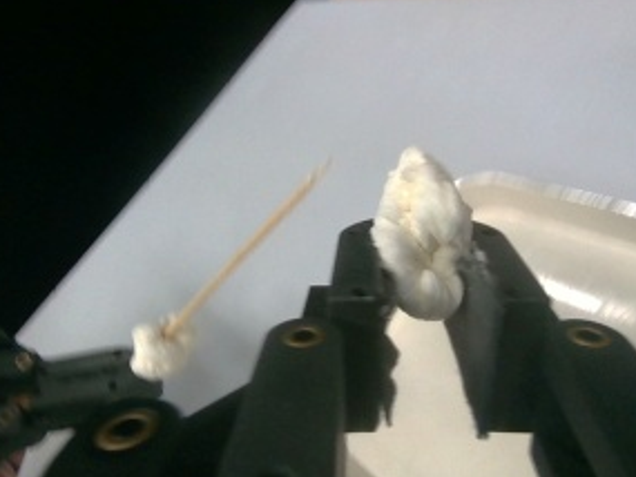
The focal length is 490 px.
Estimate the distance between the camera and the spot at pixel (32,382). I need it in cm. 19.7 cm
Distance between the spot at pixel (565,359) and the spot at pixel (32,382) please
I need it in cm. 19.9 cm
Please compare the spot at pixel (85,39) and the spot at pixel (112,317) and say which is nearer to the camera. the spot at pixel (112,317)
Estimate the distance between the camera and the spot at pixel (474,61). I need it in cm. 29.8 cm
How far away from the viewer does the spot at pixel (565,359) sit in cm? 6.3 cm
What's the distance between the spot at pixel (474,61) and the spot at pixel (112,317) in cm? 31.9 cm
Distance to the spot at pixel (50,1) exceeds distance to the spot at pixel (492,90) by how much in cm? 37.7 cm
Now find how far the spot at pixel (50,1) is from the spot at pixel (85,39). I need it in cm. 5.5 cm
